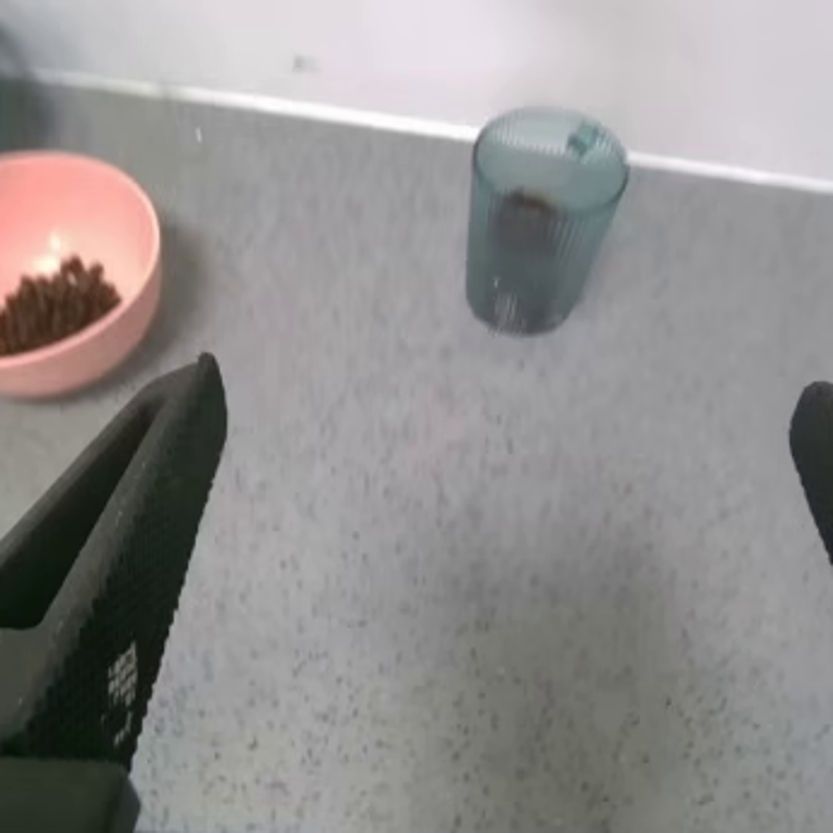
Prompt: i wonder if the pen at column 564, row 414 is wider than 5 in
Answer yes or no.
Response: There isn't a pen in this view.

